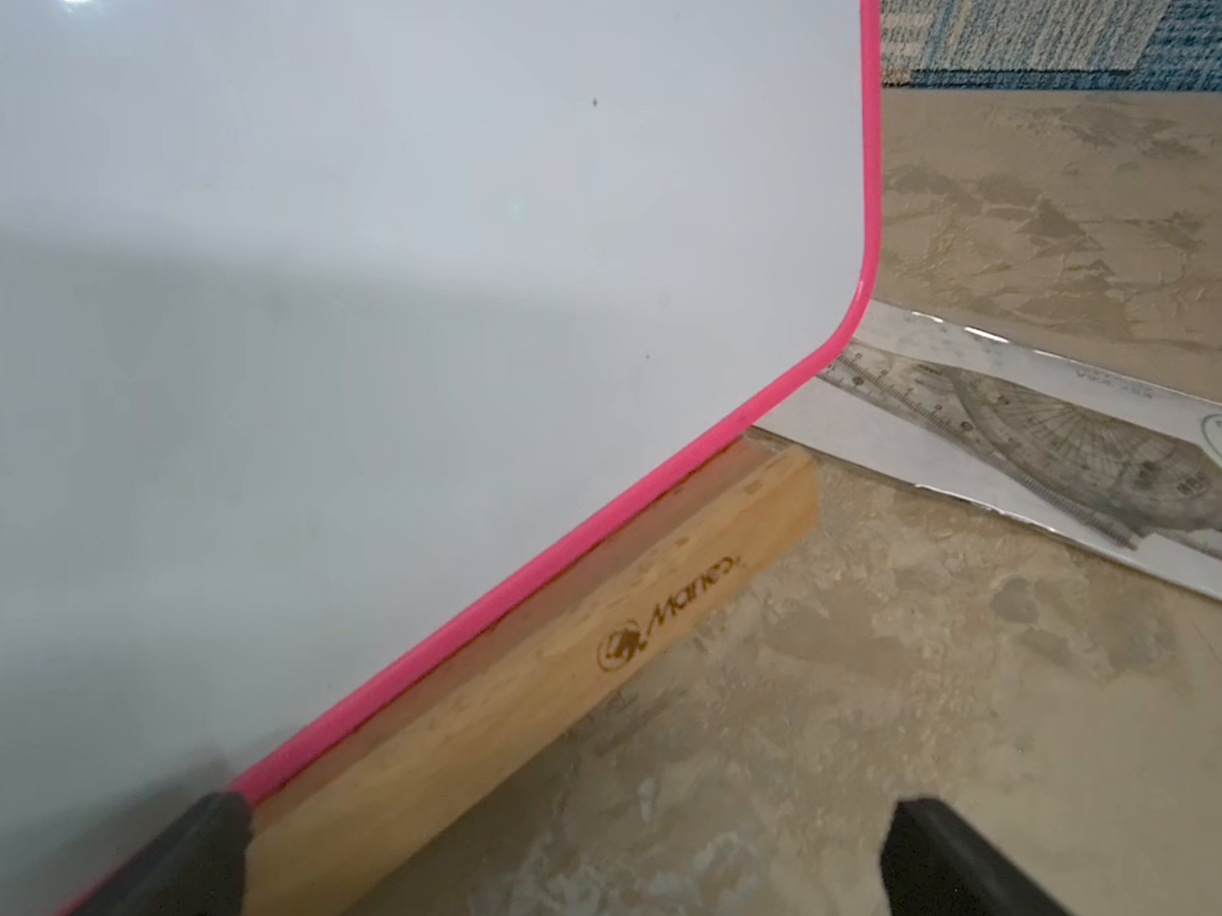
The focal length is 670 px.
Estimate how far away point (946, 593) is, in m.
0.184
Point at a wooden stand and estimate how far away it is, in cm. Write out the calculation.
Position in the image: (571, 644)
Edge pixels: (457, 653), (536, 752)
Size in pixels = sqrt((536 - 457)^2 + (752 - 653)^2) = 127 px
Real size ≈ 2.1 cm
Depth = focal length * real size / size in pixels = 670 * 2.1 / 127 = 11.1 cm
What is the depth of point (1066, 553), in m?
0.192
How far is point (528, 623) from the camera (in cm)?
12.1
